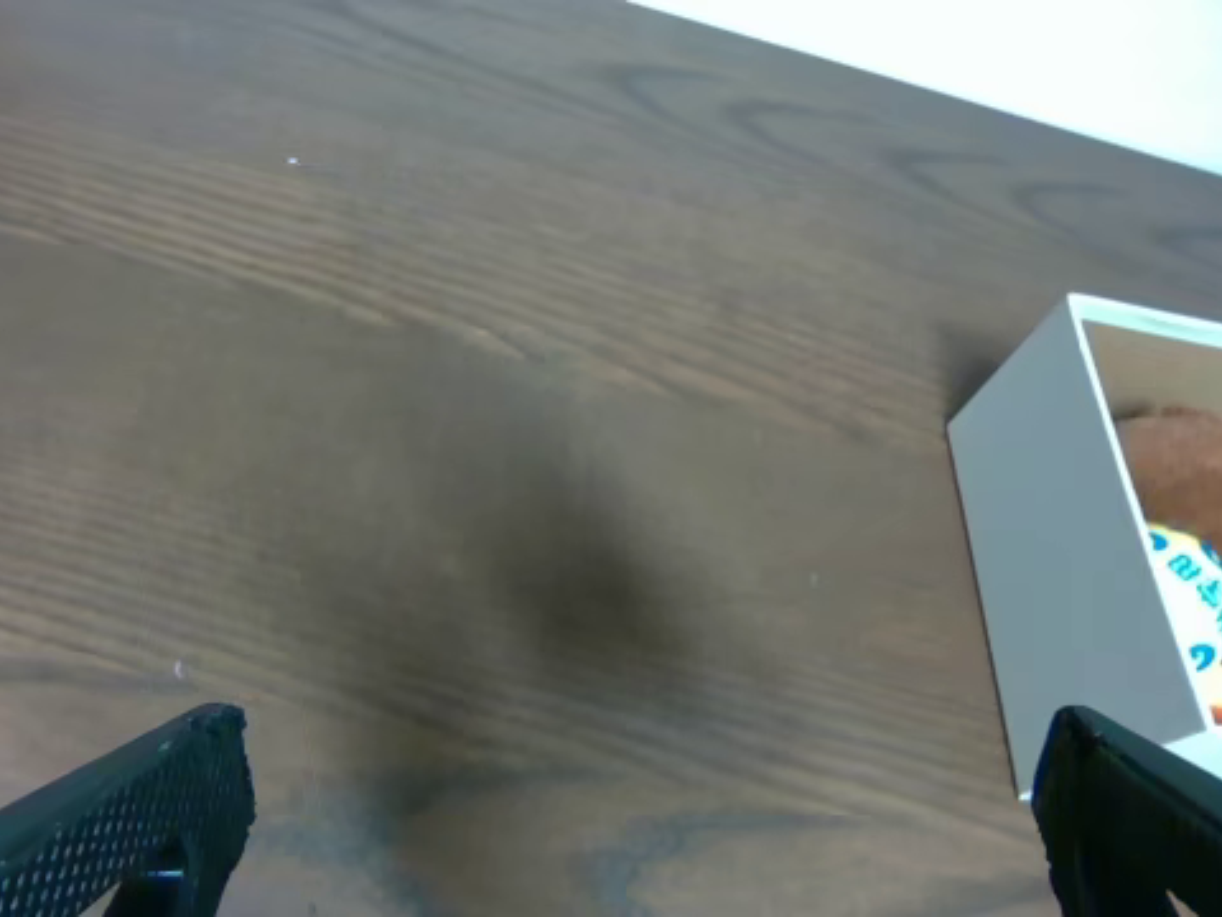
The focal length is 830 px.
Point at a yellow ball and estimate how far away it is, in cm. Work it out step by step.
Position in the image: (1190, 569)
Endpoints: (1179, 534), (1220, 657)
Apparent size = √((1220 − 1179)² + (657 − 534)²) = 130 px
Actual size ≈ 4.6 cm
Distance = focal length × actual size / apparent size = 830 × 4.6 / 130 = 29.4 cm
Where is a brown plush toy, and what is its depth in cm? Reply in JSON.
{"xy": [1213, 475], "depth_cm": 33.1}
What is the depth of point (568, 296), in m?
0.422
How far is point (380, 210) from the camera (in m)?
0.427
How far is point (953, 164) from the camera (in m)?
0.562
